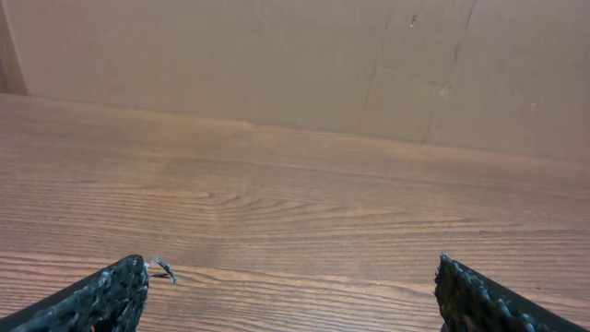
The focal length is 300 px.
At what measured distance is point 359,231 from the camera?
1.208 ft

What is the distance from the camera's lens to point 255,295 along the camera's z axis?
0.274 metres

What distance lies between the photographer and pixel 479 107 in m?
0.609

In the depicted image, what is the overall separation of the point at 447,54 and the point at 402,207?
12.90 inches

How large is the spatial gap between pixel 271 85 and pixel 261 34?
0.093 metres

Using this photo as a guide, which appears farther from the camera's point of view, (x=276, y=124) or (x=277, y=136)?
(x=276, y=124)

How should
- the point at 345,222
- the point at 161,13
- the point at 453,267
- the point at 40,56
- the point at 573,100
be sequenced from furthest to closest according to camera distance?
the point at 573,100 > the point at 40,56 > the point at 161,13 > the point at 345,222 > the point at 453,267

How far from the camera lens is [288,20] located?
53.1 centimetres

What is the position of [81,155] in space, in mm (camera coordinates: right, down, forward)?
(-313, -16, 433)

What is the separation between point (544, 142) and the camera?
647mm

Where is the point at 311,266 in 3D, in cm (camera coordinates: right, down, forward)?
(1.6, 10.4, 31.2)

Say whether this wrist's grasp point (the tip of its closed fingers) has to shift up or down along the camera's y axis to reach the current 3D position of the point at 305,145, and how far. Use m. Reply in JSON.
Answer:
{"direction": "up", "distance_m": 0.073}

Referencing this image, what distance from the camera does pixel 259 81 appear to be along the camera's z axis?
58.1 cm

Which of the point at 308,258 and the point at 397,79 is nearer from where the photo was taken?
the point at 308,258

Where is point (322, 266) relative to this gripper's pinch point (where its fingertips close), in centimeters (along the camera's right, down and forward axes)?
(2.8, 7.1, 21.7)

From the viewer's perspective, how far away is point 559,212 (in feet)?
1.527

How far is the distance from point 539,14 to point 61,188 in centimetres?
79.9

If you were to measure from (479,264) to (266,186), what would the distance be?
280 millimetres

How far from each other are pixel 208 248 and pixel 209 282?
0.044 metres

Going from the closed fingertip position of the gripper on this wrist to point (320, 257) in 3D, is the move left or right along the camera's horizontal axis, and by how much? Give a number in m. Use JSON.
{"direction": "right", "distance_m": 0.027}

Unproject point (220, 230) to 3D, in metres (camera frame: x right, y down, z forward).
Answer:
(-0.085, 0.072, 0.340)

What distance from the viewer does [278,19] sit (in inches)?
20.86

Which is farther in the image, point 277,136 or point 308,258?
point 277,136

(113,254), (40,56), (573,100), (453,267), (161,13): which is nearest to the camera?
(453,267)

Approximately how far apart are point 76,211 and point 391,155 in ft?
1.611

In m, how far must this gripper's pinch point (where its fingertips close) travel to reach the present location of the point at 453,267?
0.048

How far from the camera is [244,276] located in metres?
0.291
